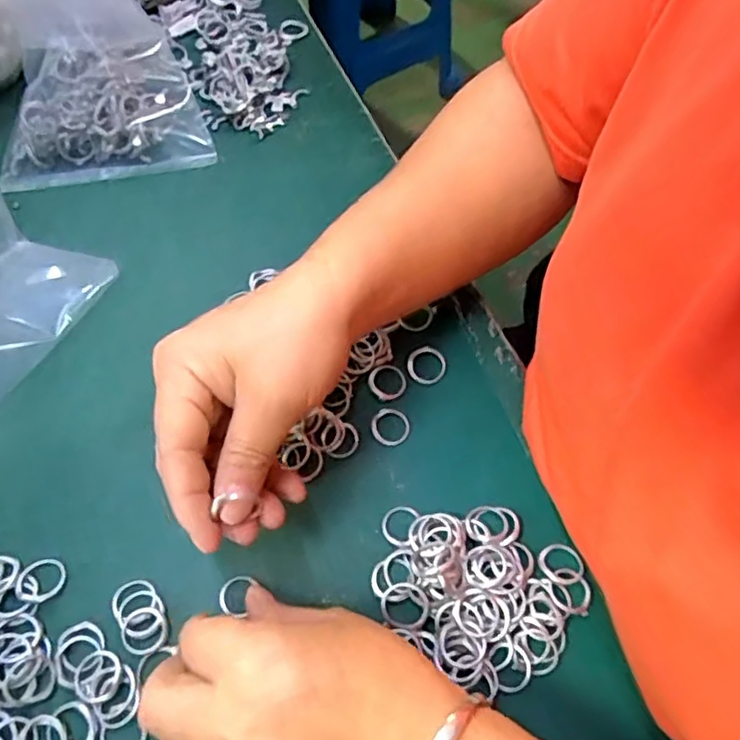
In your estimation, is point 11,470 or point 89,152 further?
point 89,152

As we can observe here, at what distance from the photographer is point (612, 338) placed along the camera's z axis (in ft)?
0.785

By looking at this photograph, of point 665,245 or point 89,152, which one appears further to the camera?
point 89,152

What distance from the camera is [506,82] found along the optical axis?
31.7 centimetres

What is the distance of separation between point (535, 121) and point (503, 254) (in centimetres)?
7.0

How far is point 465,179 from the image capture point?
11.74 inches

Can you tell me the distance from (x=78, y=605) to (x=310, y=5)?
1178 mm

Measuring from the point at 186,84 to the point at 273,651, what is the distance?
412 millimetres

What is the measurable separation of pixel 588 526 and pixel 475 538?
66 millimetres

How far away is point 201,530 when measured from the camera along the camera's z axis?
24.4 cm

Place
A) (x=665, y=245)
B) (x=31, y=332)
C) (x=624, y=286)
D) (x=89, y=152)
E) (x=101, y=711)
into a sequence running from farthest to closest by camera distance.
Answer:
(x=89, y=152), (x=31, y=332), (x=101, y=711), (x=624, y=286), (x=665, y=245)

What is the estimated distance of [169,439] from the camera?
24.3cm

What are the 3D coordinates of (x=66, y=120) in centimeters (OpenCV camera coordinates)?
(-20.7, -17.0, 42.4)

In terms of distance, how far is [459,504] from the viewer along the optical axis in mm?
325

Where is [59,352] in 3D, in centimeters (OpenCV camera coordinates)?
(-18.4, -1.1, 36.9)

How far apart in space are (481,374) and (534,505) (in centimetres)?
7.9

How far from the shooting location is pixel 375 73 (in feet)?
4.111

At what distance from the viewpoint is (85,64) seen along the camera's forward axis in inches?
16.16

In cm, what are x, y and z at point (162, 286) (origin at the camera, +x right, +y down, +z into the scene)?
(-13.5, -5.4, 40.5)

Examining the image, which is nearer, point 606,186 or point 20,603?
point 606,186

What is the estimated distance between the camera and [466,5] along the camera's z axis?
1.647m

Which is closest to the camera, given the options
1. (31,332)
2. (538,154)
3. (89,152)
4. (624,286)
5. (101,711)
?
(624,286)

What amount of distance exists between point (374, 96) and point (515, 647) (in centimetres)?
143.0
